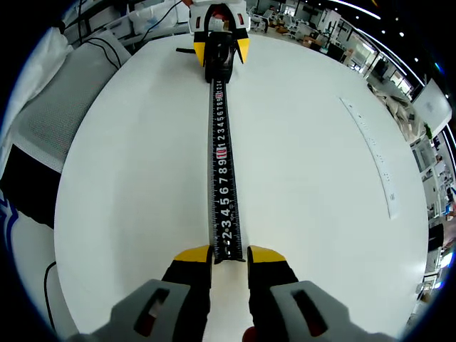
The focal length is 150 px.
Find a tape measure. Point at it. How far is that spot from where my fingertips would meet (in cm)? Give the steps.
Where the fingertips would meet: at (235, 245), depth ≈ 12.5 cm
Tape measure: at (226, 242), depth ≈ 11.5 cm
Ahead = object depth - fingertip depth = 11.5 - 12.5 = -1.0 cm
Right of the fingertips ≈ -0.7 cm
Down from the fingertips ≈ -0.7 cm
Distance = √(ahead² + right² + down²) = √((-1.0)² + (-0.7)² + (-0.7)²) = 1.4 cm
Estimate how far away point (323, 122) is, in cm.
20.8
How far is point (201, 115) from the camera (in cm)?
18.4
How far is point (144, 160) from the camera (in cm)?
15.3
